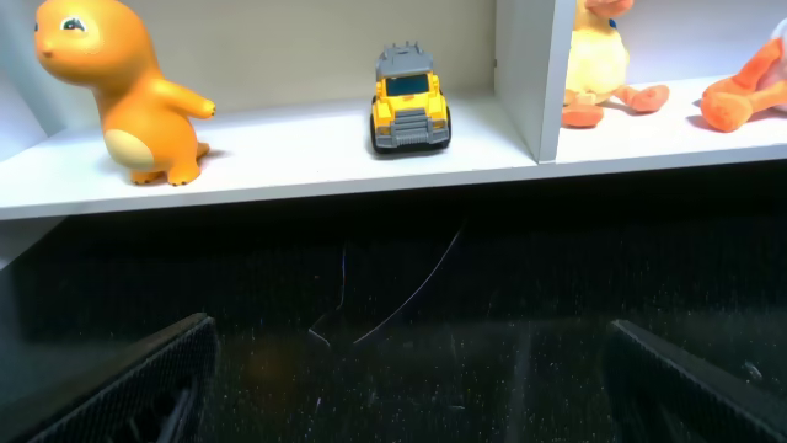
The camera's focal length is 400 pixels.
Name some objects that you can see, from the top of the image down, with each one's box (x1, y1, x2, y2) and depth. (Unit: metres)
- orange dinosaur figurine: [36, 0, 215, 186], 0.258 m
- yellow plush duck: [562, 0, 669, 128], 0.335 m
- orange plush toy: [701, 20, 787, 132], 0.287 m
- yellow toy truck: [370, 43, 451, 154], 0.297 m

